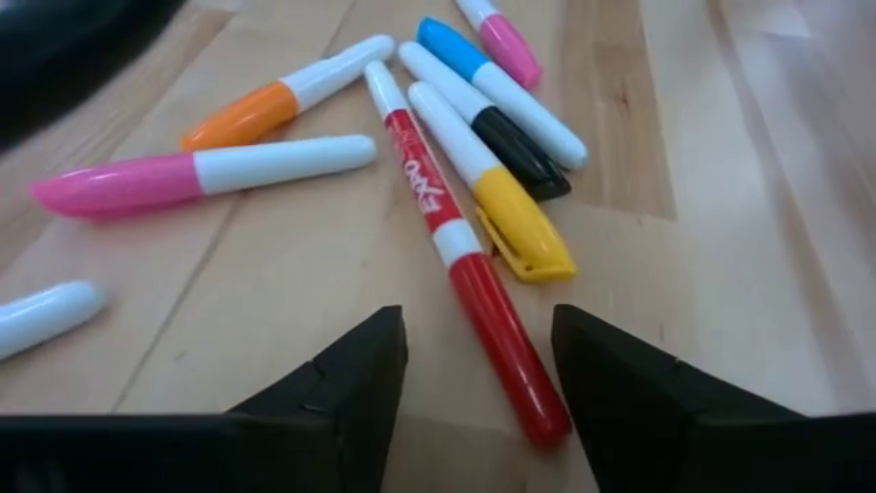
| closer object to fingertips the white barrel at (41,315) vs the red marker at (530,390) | the red marker |
